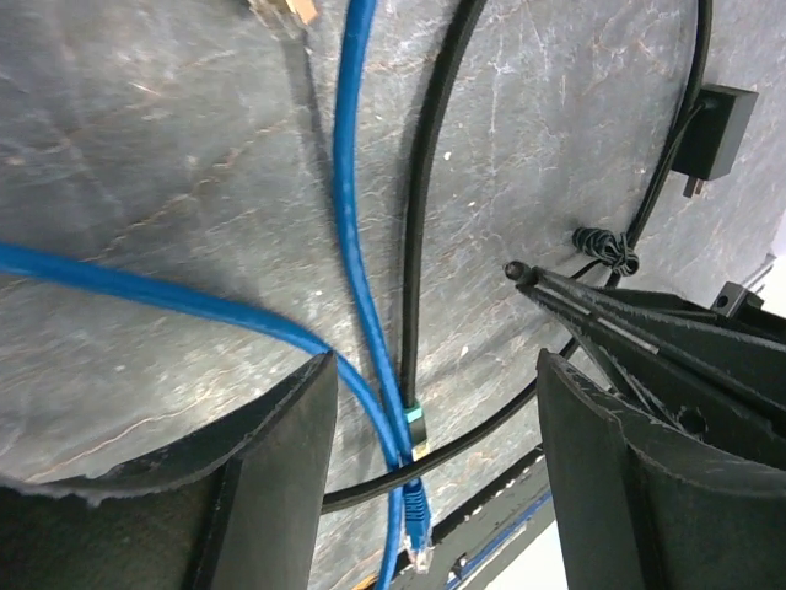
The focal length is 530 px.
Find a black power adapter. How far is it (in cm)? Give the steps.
Pixel: (709, 148)
Endpoints: (690, 196), (732, 87)
Size in the image = sqrt((732 - 690)^2 + (196 - 87)^2) = 117 px
Real size ≈ 6.5 cm
Depth = focal length * real size / size in the image = 530 * 6.5 / 117 = 29.4 cm
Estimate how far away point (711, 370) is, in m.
0.185
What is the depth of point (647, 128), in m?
0.279
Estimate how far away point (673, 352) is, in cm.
19.2
